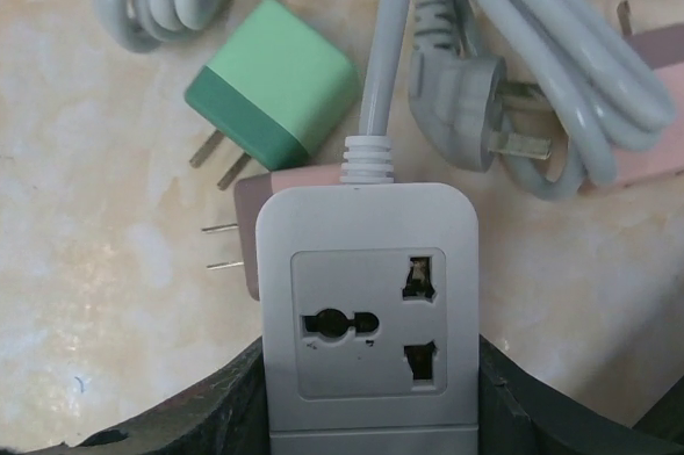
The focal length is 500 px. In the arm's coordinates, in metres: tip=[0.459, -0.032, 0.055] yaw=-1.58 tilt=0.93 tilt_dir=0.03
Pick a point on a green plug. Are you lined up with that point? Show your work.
Green plug: at (272, 92)
Where the gripper would land if lowered vertically: (380, 339)
Error right in the picture ~ -0.036 m
Error up in the picture ~ 0.079 m
Picture right, in the arm's axes = (cos(yaw), sin(yaw)) = (cos(-1.58), sin(-1.58)) = (-0.009, -1.000)
Picture up, in the arm's axes = (-sin(yaw), cos(yaw)) = (1.000, -0.009)
Move = error right * picture right + error up * picture up = -0.036 * (-0.009, -1.000) + 0.079 * (1.000, -0.009) = (0.079, 0.035) m
New position = tip + move = (0.459, -0.032) + (0.079, 0.035) = (0.538, 0.003) m
Distance to move = sqrt(0.079**2 + 0.035**2) = 0.086 m
Lined up (within 0.02 m)? 0.086 >= 0.02, so no
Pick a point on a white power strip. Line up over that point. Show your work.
White power strip: at (367, 248)
Where the gripper would land if lowered vertically: (380, 339)
Error right in the picture ~ 0.000 m
Error up in the picture ~ 0.023 m
Picture right, in the arm's axes = (cos(yaw), sin(yaw)) = (cos(-1.58), sin(-1.58)) = (-0.009, -1.000)
Picture up, in the arm's axes = (-sin(yaw), cos(yaw)) = (1.000, -0.009)
Move = error right * picture right + error up * picture up = 0.000 * (-0.009, -1.000) + 0.023 * (1.000, -0.009) = (0.023, 0.000) m
New position = tip + move = (0.459, -0.032) + (0.023, 0.000) = (0.482, -0.032) m
Distance to move = sqrt(0.023**2 + 0.000**2) = 0.023 m
Lined up to begin with (within 0.02 m)? 0.023 >= 0.02, so no
